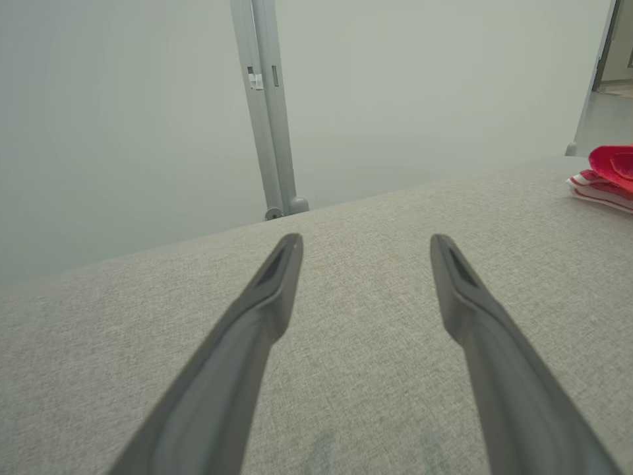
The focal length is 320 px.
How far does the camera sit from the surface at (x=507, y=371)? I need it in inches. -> I'd estimate 2.5 in.
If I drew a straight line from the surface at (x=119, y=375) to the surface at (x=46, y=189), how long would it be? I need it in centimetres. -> Estimated: 50.0 cm.
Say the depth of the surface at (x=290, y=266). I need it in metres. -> The surface at (x=290, y=266) sits about 0.093 m away.
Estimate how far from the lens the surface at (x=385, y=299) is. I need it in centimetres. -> Estimated at 22.5 cm.
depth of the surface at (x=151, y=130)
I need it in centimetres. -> Maybe 56.0 cm.
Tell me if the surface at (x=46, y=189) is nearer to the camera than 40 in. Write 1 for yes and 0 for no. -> 1
